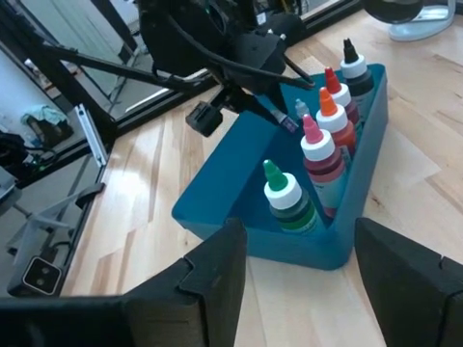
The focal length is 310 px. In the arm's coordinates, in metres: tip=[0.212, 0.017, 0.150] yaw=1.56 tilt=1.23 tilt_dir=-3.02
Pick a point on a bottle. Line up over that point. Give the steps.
Bottle: at (324, 164)
Spot straight below the gripper: below the image
Error right in the image ≈ 0.002 m
Error up in the image ≈ 0.141 m
Image right, in the arm's axes = (cos(yaw), sin(yaw)) = (cos(1.56), sin(1.56)) = (0.011, 1.000)
Image up, in the arm's axes = (-sin(yaw), cos(yaw)) = (-1.000, 0.011)
Move = error right × image right + error up × image up = 0.002 × (0.011, 1.000) + 0.141 × (-1.000, 0.011) = (-0.141, 0.004) m
Goal = tip + move = (0.212, 0.017) + (-0.141, 0.004) = (0.071, 0.021) m
Distance to move = √((-0.141)² + 0.004²) = 0.141 m
Already lined up (within 0.02 m)? 0.141 ≥ 0.02, so no
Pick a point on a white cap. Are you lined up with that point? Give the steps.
White cap: at (284, 198)
Spot straight below the gripper: below the image
Error right in the image ≈ -0.032 m
Error up in the image ≈ 0.101 m
Image right, in the arm's axes = (cos(yaw), sin(yaw)) = (cos(1.56), sin(1.56)) = (0.011, 1.000)
Image up, in the arm's axes = (-sin(yaw), cos(yaw)) = (-1.000, 0.011)
Move = error right × image right + error up × image up = -0.032 × (0.011, 1.000) + 0.101 × (-1.000, 0.011) = (-0.101, -0.031) m
Goal = tip + move = (0.212, 0.017) + (-0.101, -0.031) = (0.111, -0.014) m
Distance to move = √((-0.101)² + (-0.031)²) = 0.106 m
Lined up (within 0.02 m)? 0.106 ≥ 0.02, so no
